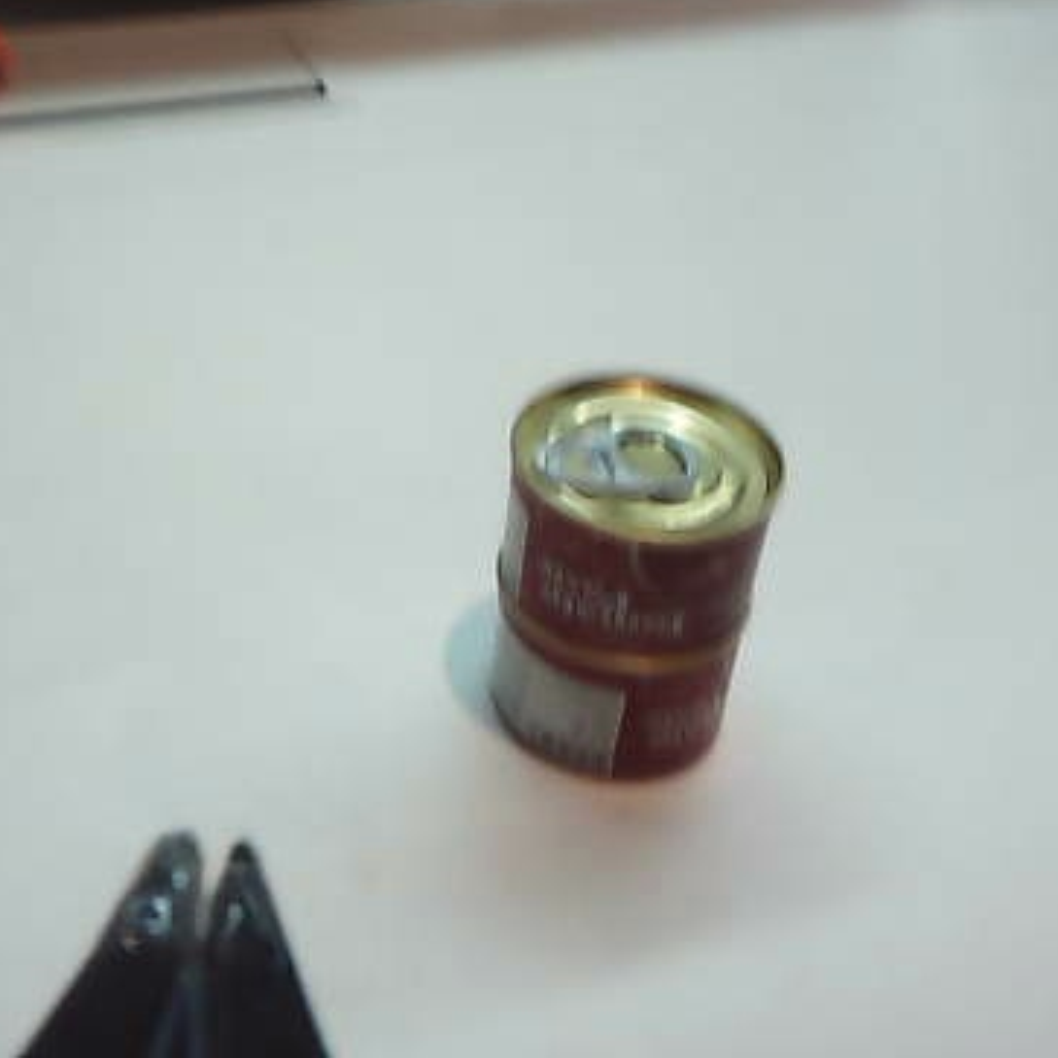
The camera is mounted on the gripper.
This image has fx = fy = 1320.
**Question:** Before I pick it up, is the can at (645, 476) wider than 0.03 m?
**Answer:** yes

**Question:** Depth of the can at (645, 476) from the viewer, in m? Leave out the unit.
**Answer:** 0.263

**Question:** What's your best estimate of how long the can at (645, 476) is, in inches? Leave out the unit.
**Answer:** 3.4

